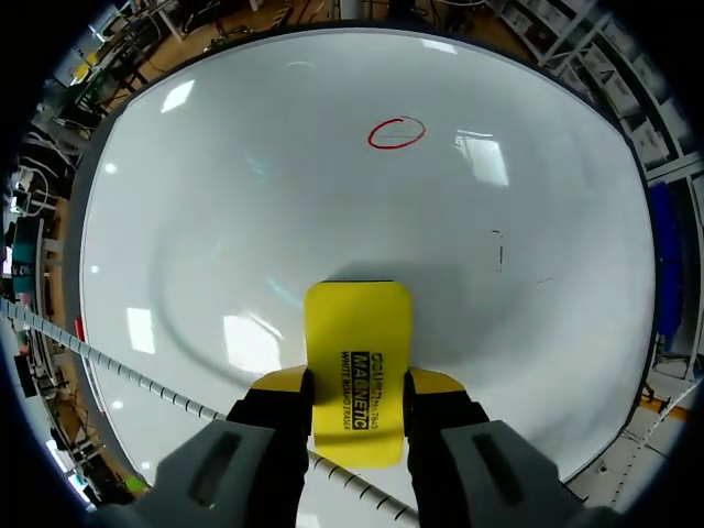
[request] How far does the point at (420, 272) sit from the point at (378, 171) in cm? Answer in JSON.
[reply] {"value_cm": 6.6}
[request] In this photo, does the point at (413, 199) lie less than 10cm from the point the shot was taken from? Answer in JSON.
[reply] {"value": false}
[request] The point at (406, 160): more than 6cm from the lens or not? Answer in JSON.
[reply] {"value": true}
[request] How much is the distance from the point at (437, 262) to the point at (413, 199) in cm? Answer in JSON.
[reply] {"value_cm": 4.0}
